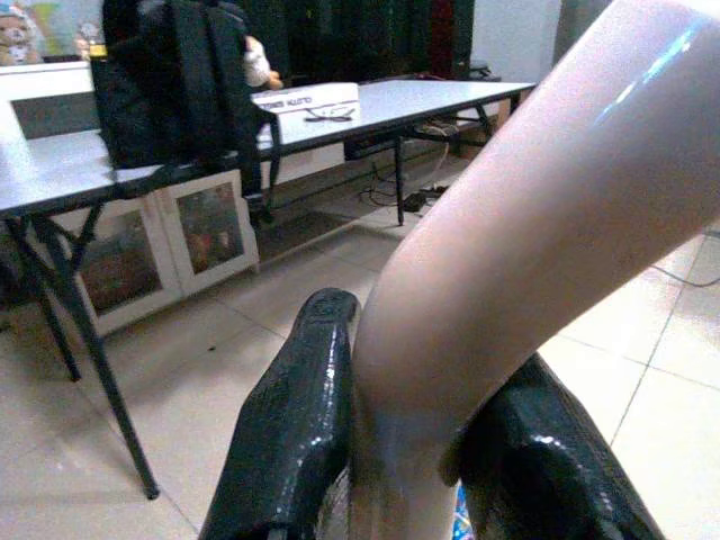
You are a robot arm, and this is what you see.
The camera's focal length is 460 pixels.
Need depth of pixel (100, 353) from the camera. Pixel (100, 353) sits about 79.6cm away.
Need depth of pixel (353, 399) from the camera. Pixel (353, 399) sits about 6.6cm away.
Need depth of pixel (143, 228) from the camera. Pixel (143, 228) sits about 136.1cm away.
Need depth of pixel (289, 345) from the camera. Pixel (289, 345) sits about 6.8cm away.
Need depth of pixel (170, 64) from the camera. Pixel (170, 64) sits about 67.2cm away.
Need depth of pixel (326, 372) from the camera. Pixel (326, 372) sits about 6.1cm away.
